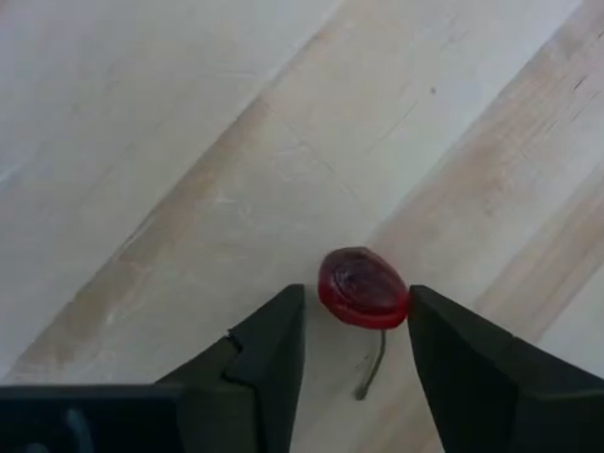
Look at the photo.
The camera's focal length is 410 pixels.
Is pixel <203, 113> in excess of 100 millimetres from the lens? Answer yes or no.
no
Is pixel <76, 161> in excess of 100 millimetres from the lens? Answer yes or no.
no
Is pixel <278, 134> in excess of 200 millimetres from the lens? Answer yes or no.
no
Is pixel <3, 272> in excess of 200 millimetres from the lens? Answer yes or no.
no
